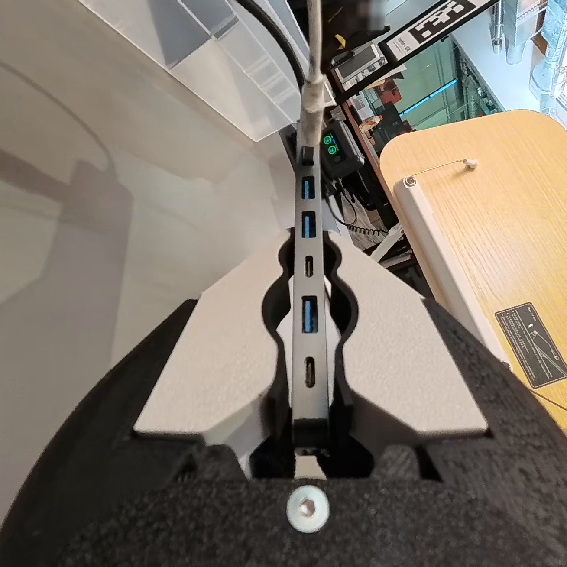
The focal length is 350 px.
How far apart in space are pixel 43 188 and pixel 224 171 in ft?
0.56

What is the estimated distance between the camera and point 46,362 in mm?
130

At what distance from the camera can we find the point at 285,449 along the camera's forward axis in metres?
0.10

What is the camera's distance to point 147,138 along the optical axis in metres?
0.24

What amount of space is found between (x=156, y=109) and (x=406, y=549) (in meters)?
0.29

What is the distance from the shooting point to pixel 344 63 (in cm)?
181.4

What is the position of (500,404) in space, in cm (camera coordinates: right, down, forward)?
(4.3, 2.4, 6.5)

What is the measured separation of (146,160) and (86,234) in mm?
80

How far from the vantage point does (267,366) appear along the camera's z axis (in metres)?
0.08

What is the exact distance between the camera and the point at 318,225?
125 millimetres

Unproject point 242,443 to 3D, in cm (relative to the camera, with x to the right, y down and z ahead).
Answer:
(-0.8, 3.2, 7.2)

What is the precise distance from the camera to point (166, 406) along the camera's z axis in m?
0.07

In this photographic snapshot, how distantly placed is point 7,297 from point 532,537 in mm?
155

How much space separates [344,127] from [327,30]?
2.809ft

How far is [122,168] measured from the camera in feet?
0.67

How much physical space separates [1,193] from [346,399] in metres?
0.15

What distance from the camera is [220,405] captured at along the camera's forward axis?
0.231 ft

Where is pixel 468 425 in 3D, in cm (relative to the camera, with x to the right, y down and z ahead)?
(3.5, 2.6, 6.3)
